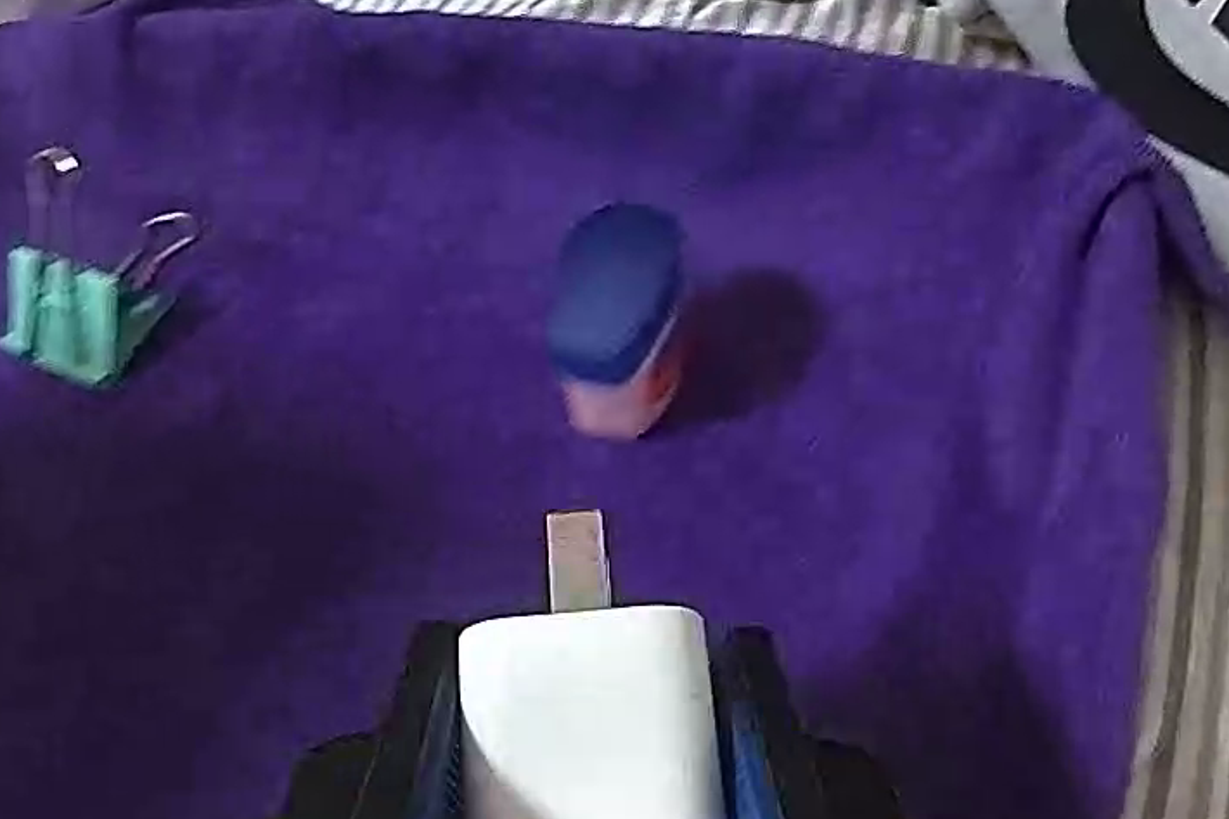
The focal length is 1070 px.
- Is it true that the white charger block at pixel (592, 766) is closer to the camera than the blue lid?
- yes
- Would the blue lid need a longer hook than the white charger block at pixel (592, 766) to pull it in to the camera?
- yes
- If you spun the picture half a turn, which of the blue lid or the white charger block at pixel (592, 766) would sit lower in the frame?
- the blue lid
